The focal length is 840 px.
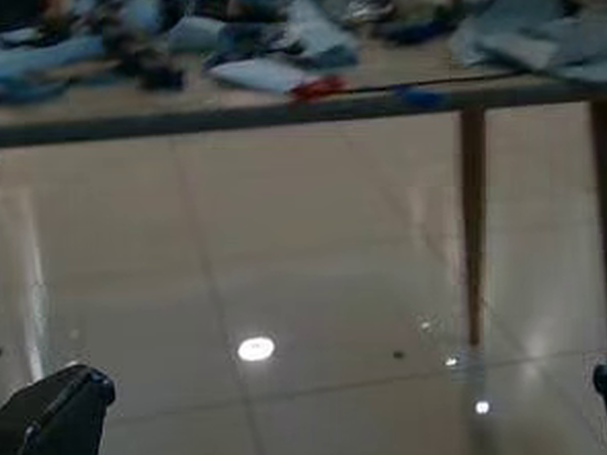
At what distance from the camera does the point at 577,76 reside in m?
0.780

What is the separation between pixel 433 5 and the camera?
0.964 meters

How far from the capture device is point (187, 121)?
72.6 centimetres

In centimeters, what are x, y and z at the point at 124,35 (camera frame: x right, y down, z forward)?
(-18.3, -19.6, 87.1)

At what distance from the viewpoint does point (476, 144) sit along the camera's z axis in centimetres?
139.1

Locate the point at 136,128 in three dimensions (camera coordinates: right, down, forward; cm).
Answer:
(-14.2, -8.5, 72.1)

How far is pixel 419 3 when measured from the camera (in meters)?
0.969

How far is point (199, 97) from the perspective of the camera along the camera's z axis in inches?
29.79

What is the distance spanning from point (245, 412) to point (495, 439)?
0.434 metres

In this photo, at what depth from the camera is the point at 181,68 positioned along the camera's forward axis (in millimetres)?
843

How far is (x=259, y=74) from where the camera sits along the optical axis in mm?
785

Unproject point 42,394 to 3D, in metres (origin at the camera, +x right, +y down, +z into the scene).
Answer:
(-0.032, 0.020, 0.100)

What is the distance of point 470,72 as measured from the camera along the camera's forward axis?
0.812m

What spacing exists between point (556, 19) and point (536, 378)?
802mm
